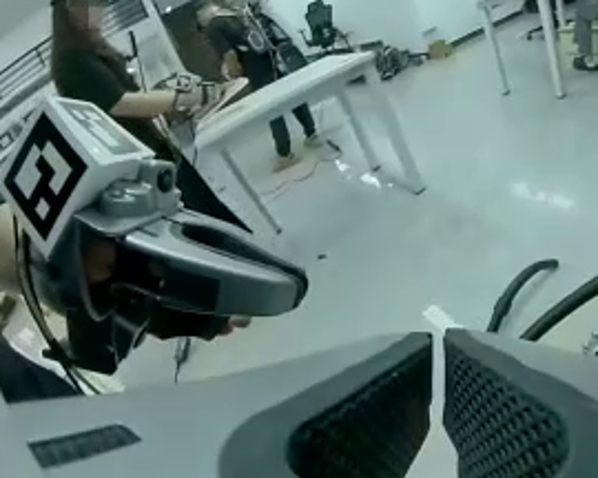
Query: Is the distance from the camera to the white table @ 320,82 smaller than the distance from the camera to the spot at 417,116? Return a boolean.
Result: true
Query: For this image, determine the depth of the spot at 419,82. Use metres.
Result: I'd estimate 3.065m.
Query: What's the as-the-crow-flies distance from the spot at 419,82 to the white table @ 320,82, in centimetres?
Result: Estimated: 228.8cm.
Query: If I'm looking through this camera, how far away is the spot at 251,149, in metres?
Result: Roughly 3.696m from the viewpoint.
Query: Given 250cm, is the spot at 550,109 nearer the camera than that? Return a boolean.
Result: true
